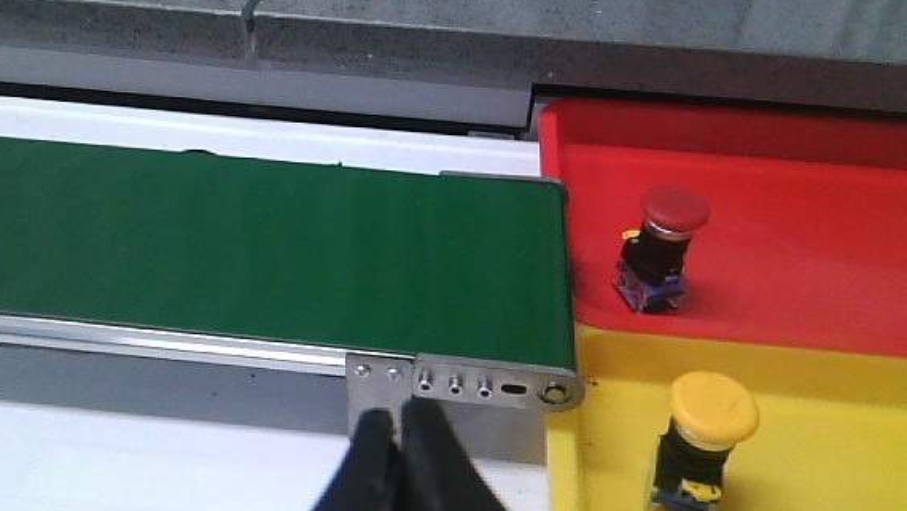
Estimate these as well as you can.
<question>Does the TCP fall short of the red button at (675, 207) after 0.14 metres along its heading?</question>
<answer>Yes.</answer>
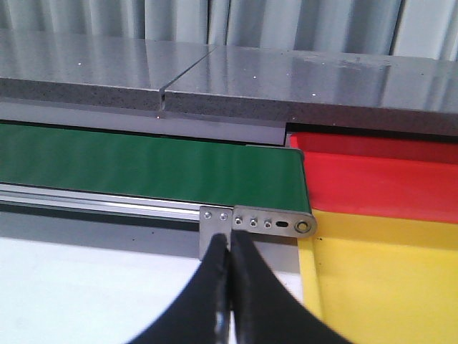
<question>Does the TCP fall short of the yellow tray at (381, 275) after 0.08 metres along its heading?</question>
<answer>Yes.</answer>
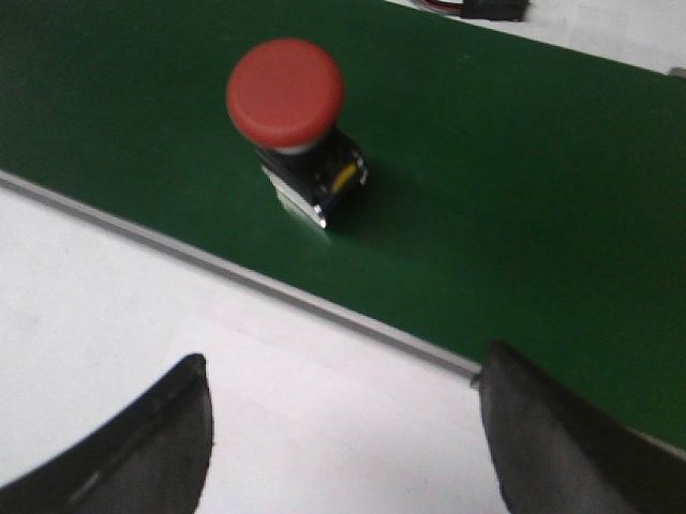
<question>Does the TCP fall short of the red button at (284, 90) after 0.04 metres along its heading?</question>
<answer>Yes.</answer>
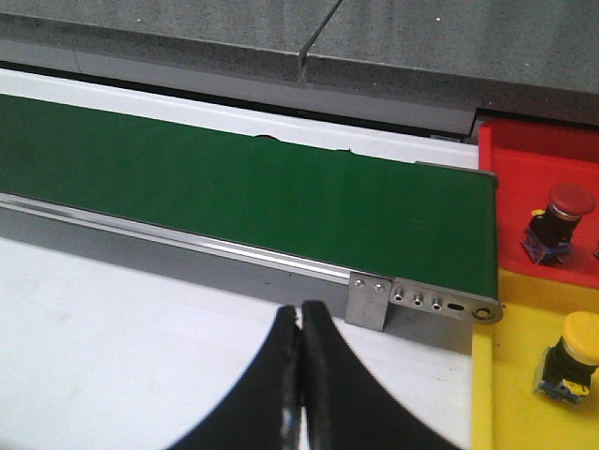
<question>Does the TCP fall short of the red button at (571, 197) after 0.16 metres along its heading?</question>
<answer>Yes.</answer>
